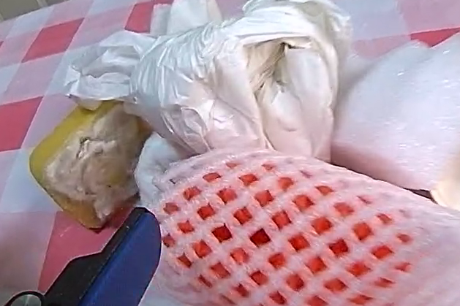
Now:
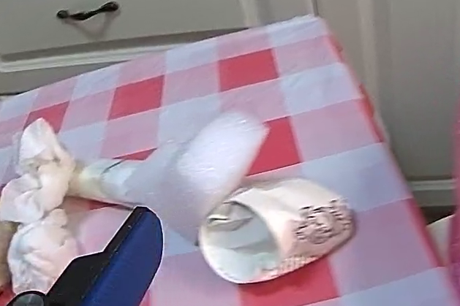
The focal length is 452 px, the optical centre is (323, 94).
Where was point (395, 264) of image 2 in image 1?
out of view
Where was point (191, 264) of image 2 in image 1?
hidden
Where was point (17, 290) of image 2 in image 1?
hidden
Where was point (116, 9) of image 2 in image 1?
out of view
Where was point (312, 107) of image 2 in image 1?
out of view
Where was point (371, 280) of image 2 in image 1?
out of view
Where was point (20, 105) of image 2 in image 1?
out of view
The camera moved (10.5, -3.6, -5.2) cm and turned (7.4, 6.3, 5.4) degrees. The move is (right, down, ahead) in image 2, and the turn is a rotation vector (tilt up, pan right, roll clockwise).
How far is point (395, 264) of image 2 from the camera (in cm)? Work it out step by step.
Match in image 1: out of view, so can't triangulate
Depth by eye ≈ 25.0 cm
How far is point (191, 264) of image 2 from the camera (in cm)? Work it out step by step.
Match in image 1: hidden, so can't triangulate
Depth by eye ≈ 26.5 cm
